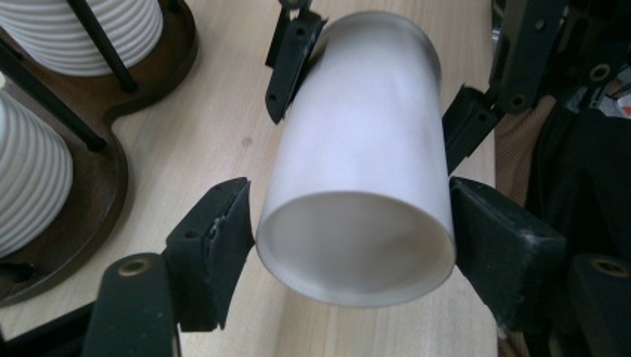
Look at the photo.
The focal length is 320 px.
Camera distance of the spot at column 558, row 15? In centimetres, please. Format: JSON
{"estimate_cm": 9}
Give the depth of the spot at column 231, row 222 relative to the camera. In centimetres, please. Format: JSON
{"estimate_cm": 8}
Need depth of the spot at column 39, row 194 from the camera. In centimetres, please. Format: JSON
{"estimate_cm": 13}
